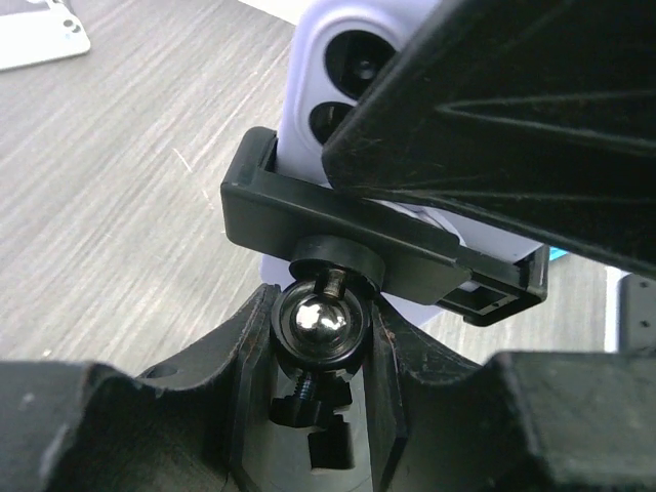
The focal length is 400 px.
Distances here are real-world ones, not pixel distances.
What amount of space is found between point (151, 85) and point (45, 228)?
16.9 centimetres

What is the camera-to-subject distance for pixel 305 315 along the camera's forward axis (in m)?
0.10

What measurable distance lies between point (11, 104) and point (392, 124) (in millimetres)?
402

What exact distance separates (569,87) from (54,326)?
30.4 cm

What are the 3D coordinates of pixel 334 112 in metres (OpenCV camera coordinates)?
(0.001, -0.031, 0.091)

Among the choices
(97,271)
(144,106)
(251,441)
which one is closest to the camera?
(251,441)

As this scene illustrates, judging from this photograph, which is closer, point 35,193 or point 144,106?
point 35,193

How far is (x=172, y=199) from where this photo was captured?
32.2 centimetres

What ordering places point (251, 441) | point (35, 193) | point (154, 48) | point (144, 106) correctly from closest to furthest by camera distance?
point (251, 441) → point (35, 193) → point (144, 106) → point (154, 48)

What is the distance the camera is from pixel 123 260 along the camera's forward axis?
0.29 m

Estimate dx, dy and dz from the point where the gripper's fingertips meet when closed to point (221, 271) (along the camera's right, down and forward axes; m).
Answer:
(-0.076, -0.001, 0.150)

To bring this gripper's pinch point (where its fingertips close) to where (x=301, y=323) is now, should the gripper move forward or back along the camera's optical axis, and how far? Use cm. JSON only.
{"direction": "back", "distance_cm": 4.6}

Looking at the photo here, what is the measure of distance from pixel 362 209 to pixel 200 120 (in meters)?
0.31

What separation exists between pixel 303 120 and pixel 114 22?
43.7cm

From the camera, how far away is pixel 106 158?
1.082ft

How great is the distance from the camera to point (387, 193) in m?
0.09

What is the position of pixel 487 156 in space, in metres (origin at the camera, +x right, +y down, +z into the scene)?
(0.028, -0.016, 0.071)

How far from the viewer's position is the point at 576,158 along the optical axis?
2.50 inches

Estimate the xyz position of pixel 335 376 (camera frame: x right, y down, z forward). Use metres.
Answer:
(0.002, 0.034, 0.106)

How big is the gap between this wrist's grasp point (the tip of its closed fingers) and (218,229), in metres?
0.19

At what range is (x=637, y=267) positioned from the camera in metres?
0.07

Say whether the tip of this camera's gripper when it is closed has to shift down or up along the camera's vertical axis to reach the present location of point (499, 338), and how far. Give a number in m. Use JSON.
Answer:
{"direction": "down", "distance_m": 0.053}

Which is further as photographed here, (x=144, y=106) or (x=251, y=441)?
(x=144, y=106)

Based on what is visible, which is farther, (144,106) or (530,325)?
(144,106)

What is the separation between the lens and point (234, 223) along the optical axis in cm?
11.4

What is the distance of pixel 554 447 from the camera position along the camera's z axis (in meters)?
0.03

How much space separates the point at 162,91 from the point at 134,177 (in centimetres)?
10.4
